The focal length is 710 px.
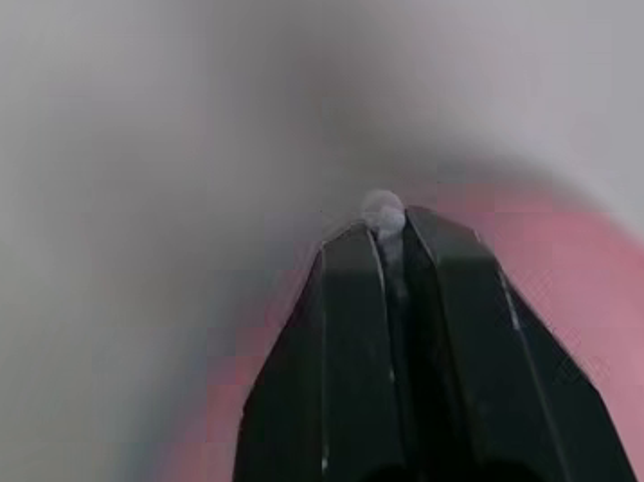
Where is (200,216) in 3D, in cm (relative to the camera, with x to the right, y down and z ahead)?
(-2.9, -0.6, 17.2)

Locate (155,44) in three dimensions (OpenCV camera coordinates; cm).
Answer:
(-4.1, -4.8, 17.1)

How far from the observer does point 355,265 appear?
0.259 ft

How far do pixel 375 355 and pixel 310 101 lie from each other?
0.132 meters

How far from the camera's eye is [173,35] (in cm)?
17.3

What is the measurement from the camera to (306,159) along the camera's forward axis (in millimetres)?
188

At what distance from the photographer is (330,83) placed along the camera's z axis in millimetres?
194

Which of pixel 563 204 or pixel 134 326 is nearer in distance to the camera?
pixel 134 326

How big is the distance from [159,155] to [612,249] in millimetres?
146

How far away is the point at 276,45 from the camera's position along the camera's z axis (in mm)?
187

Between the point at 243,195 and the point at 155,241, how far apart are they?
0.084 feet

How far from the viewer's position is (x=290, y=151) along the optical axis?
18.6 cm

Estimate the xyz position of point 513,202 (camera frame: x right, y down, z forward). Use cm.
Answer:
(5.9, -1.2, 21.8)

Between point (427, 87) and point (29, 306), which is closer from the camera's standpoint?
point (29, 306)

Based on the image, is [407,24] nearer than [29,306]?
No

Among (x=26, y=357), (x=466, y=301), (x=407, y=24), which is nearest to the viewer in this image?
(x=466, y=301)

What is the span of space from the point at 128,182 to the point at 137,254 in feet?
0.055

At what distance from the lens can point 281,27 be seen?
188mm

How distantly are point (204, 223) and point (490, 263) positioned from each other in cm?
10.7

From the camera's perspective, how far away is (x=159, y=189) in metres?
0.168

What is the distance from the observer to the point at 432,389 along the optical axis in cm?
7.0

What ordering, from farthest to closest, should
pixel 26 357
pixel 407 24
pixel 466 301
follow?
1. pixel 407 24
2. pixel 26 357
3. pixel 466 301
